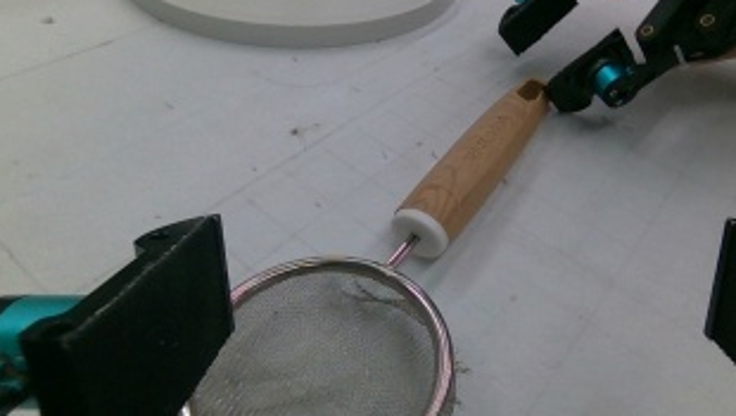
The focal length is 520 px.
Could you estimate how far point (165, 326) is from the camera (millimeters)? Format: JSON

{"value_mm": 77}

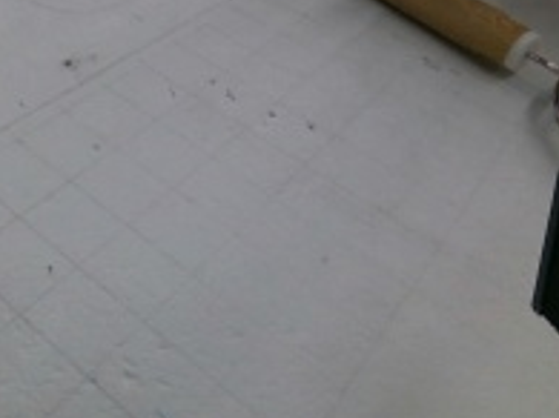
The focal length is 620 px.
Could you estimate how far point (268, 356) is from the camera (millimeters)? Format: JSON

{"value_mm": 160}

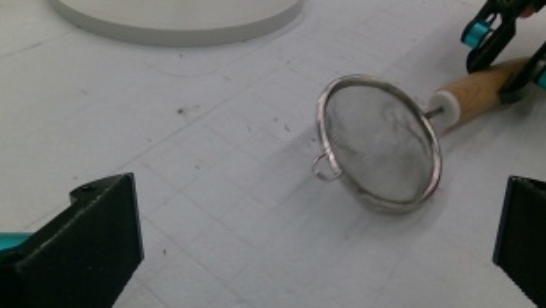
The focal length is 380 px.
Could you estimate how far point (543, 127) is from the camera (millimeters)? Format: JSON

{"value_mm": 240}

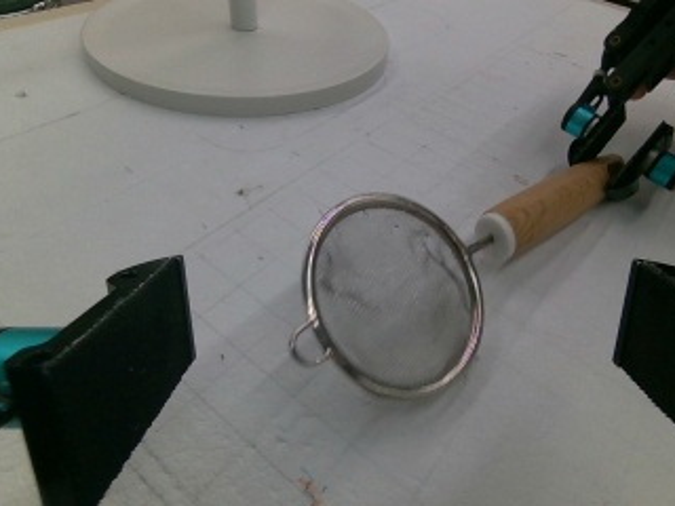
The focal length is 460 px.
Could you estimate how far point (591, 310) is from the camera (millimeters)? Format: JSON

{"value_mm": 186}

